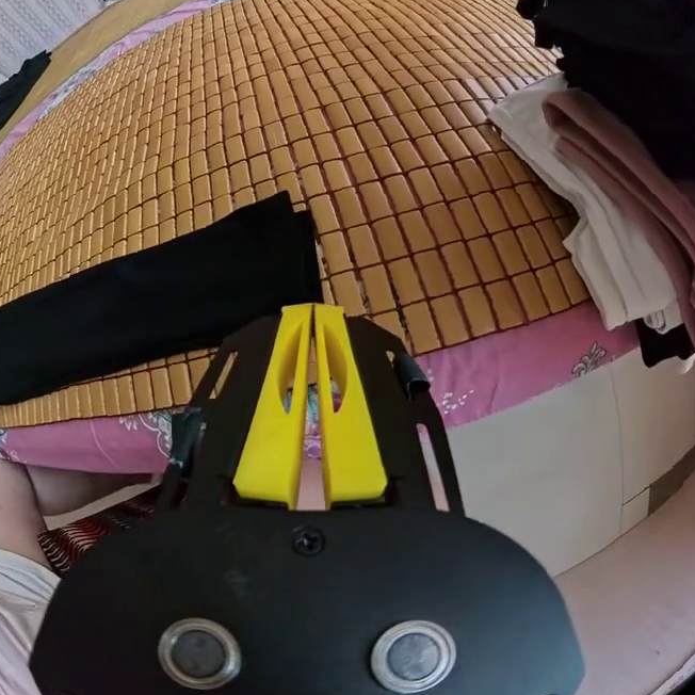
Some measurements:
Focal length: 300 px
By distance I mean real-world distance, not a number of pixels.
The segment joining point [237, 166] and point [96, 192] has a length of 27.9 cm.
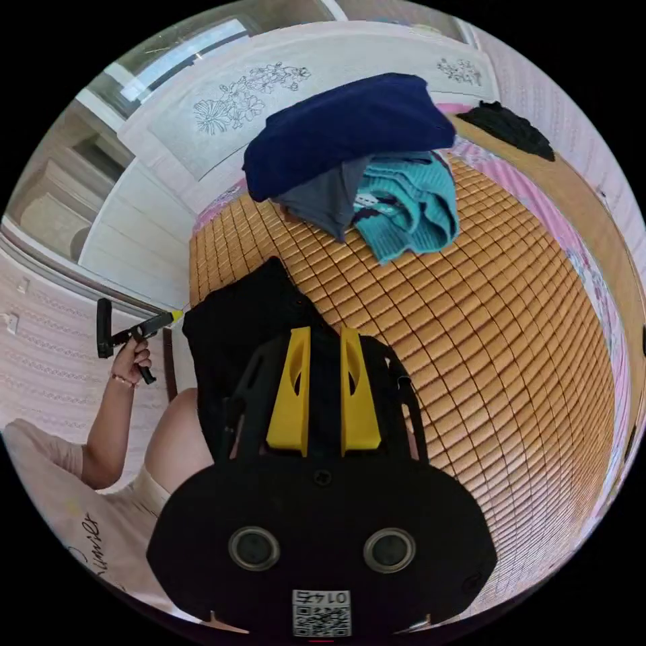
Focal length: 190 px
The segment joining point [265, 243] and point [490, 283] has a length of 45.0 cm.
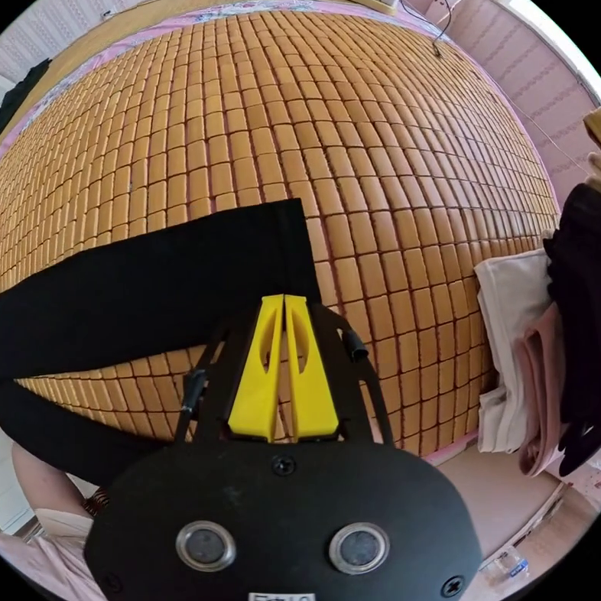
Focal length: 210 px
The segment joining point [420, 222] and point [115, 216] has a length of 36.0 cm.
